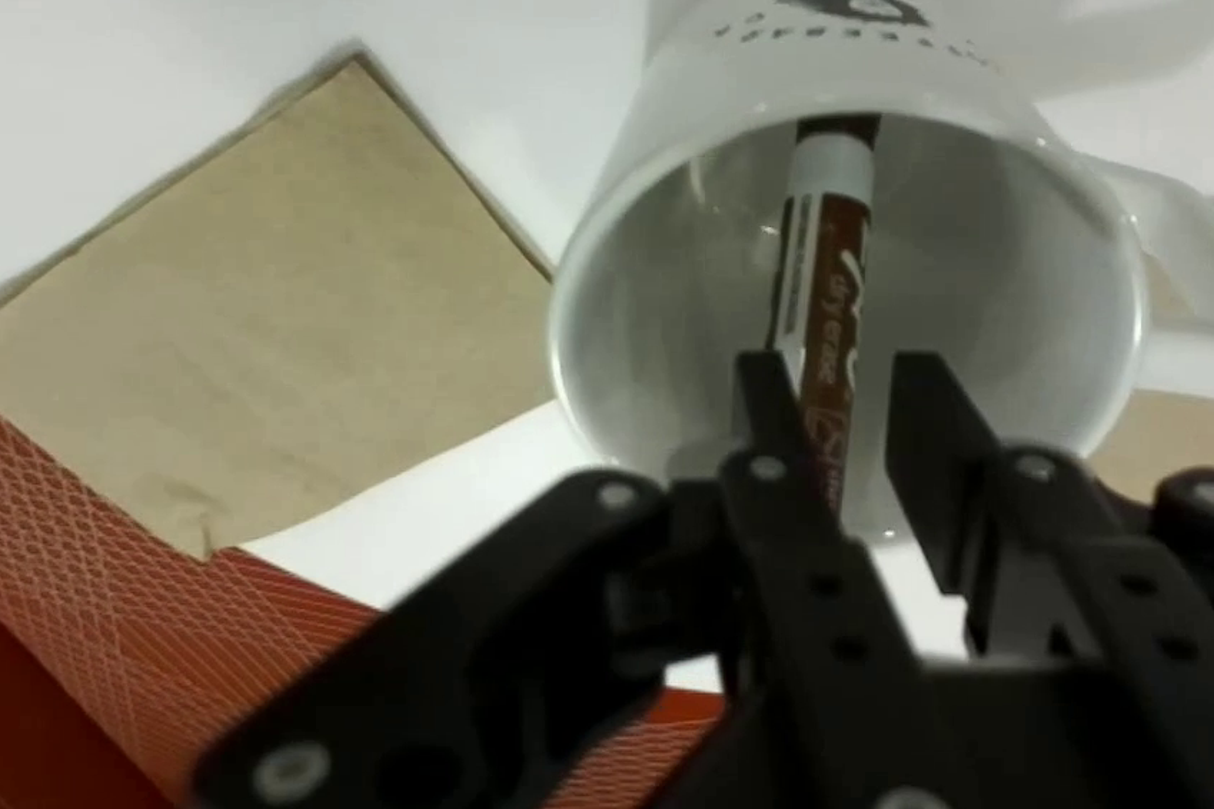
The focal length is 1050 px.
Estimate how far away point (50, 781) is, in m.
0.86
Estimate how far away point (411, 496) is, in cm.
32.7
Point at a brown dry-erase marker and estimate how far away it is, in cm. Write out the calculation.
Location: (832, 285)
Edge pixels: (773, 302), (861, 311)
Size in pixels = √((861 − 773)² + (311 − 302)²) = 88 px
Actual size ≈ 1.6 cm
Distance from the camera = focal length × actual size / size in pixels = 1050 × 1.6 / 88 = 19.1 cm
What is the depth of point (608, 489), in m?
0.12
